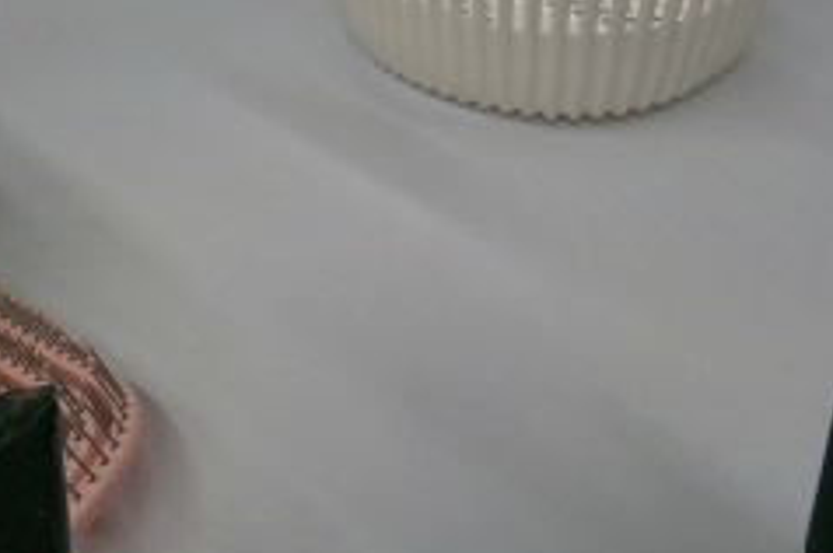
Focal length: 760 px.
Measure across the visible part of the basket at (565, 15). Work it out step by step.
True span ~ 13.0 cm
Edges: (348, 26), (754, 26)
Span in pixels = 754 - 348 = 406 px
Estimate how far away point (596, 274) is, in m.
0.199
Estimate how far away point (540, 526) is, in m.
0.158
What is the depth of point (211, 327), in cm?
20.3
